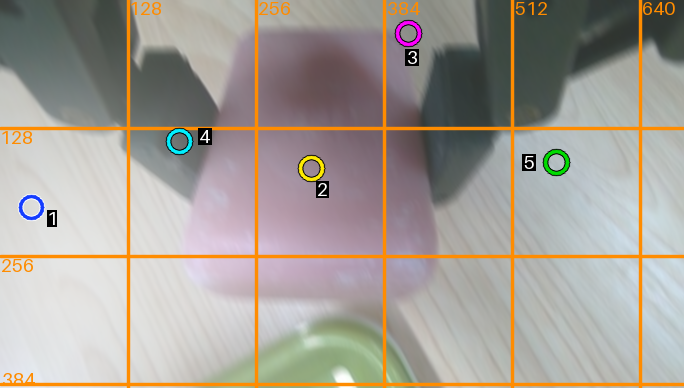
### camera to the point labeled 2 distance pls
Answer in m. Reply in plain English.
The camera is 0.066 meters from the point labeled 2.

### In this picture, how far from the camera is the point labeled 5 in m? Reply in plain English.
It's roughly 0.142 meters from the lens.

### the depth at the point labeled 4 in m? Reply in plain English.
The camera is 0.067 meters from the point labeled 4.

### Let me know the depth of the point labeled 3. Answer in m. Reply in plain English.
Roughly 0.163 meters.

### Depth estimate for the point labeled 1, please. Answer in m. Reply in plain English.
The depth is 0.155 meters.

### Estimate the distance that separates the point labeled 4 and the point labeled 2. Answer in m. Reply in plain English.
That's roughly 0.026 meters.

